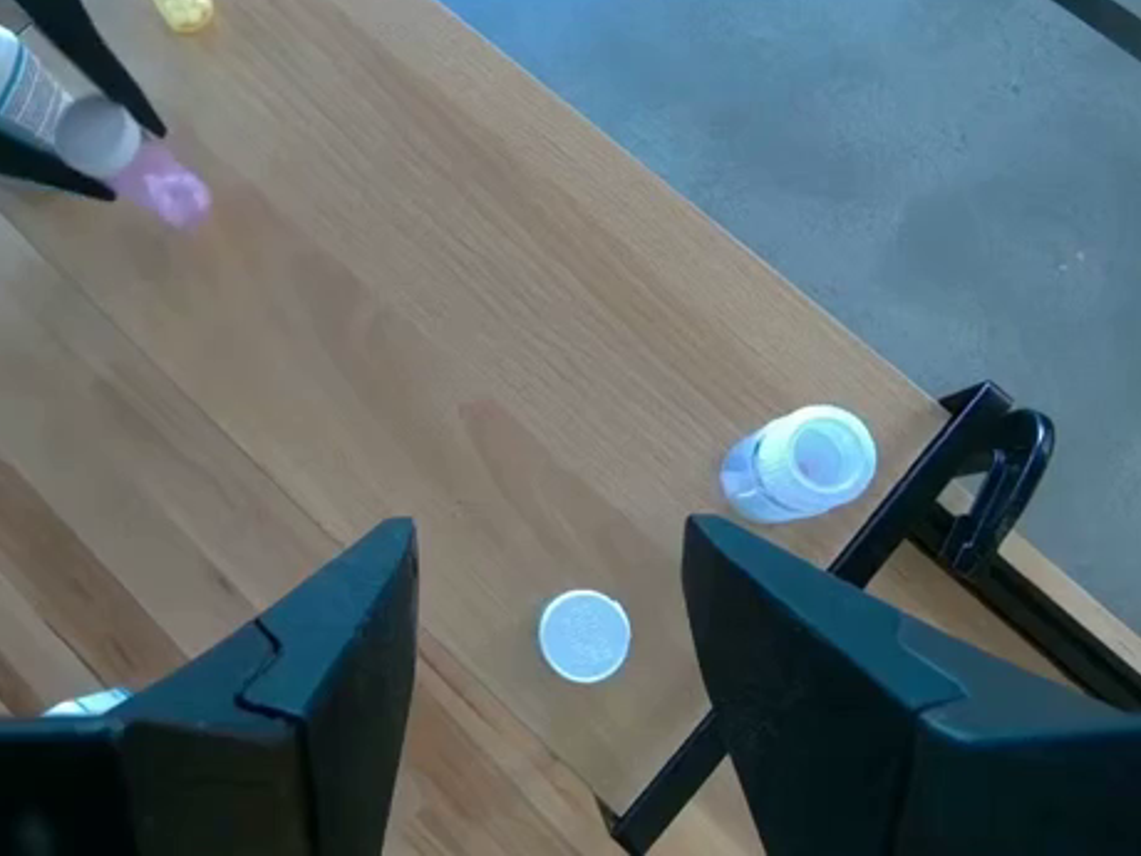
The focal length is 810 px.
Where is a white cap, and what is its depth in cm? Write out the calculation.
Location: (584, 628)
Opposite edges: (584, 591), (584, 683)
Size in pixels = 683 - 591 = 92 px
True size ≈ 2.6 cm
Depth = focal length * true size / size in pixels = 810 * 2.6 / 92 = 22.9 cm
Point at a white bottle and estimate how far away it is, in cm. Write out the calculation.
Location: (799, 467)
Opposite edges: (777, 419), (818, 512)
Size in pixels = sqrt((818 - 777)^2 + (512 - 419)^2) = 102 px
True size ≈ 3.1 cm
Depth = focal length * true size / size in pixels = 810 * 3.1 / 102 = 24.6 cm
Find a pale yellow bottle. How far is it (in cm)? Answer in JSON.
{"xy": [187, 13], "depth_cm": 34.2}
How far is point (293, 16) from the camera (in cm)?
35.0
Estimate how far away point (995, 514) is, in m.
0.414
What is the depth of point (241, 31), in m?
0.348
